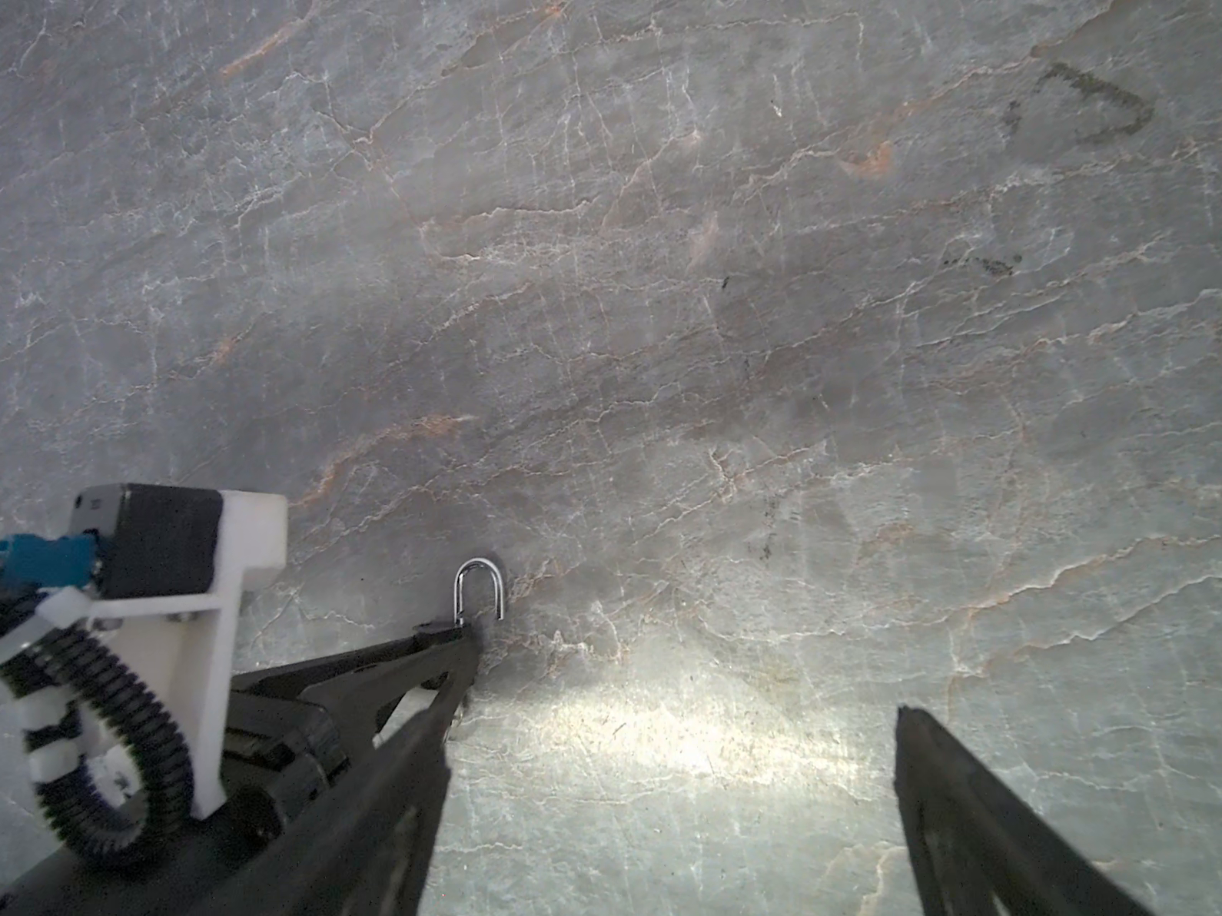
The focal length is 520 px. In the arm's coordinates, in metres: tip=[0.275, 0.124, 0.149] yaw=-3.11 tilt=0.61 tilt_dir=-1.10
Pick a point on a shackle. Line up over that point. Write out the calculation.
Shackle: pixel (479, 586)
Going straight down, the gripper lands at: (753, 591)
Gap right in the image ~ -0.139 m
Gap up in the image ~ -0.004 m
Image right, in the arm's axes = (cos(yaw), sin(yaw)) = (cos(-3.11), sin(-3.11)) = (-1.000, -0.032)
Image up, in the arm's axes = (-sin(yaw), cos(yaw)) = (0.032, -1.000)
Move = gap right * image right + gap up * image up = -0.139 * (-1.000, -0.032) + (-0.004) * (0.032, -1.000) = (0.139, 0.008) m
Target = tip + move = (0.275, 0.124) + (0.139, 0.008) = (0.414, 0.132) m
Length of the move = sqrt(0.139**2 + 0.008**2) = 0.139 m
Lined up to begin with (within 0.02 m)? 0.139 >= 0.02, so no
